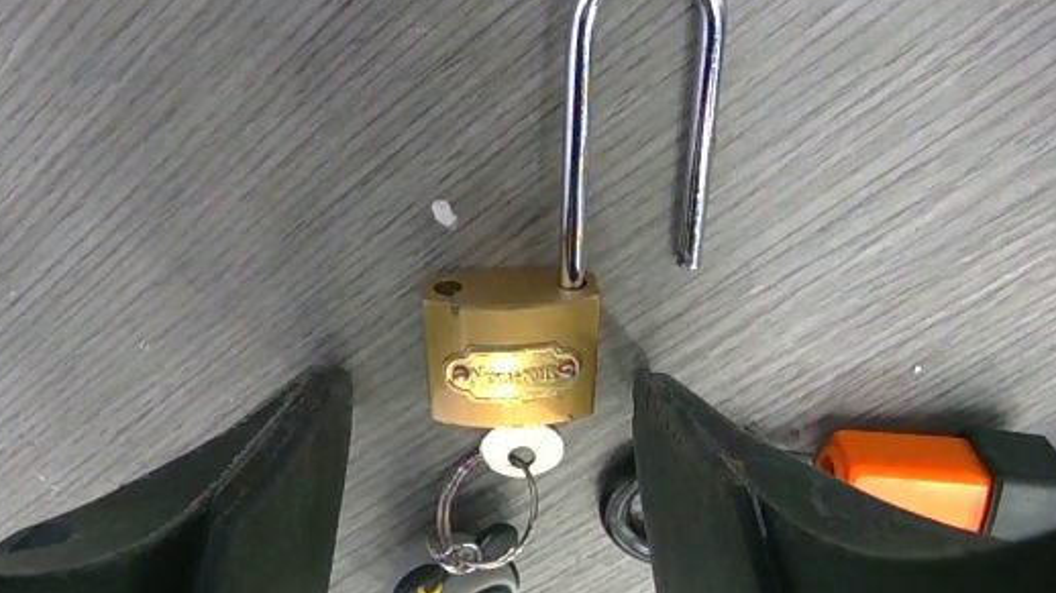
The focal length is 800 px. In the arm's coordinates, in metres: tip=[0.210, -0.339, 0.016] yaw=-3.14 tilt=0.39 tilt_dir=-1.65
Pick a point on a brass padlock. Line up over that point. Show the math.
Brass padlock: pixel (510, 333)
Where the gripper would land: (491, 385)
Offset right in the picture ≈ 0.003 m
Offset up in the picture ≈ 0.017 m
Picture right, in the arm's axes = (cos(yaw), sin(yaw)) = (cos(-3.14), sin(-3.14)) = (-1.000, -0.002)
Picture up, in the arm's axes = (-sin(yaw), cos(yaw)) = (0.002, -1.000)
Move = offset right · picture right + offset up · picture up = 0.003 · (-1.000, -0.002) + 0.017 · (0.002, -1.000) = (-0.003, -0.017) m
Goal = tip + move = (0.210, -0.339) + (-0.003, -0.017) = (0.207, -0.356) m
Distance to move = √((-0.003)² + (-0.017)²) = 0.017 m
Lined up before moving (within 0.02 m)? 0.017 < 0.02, so yes
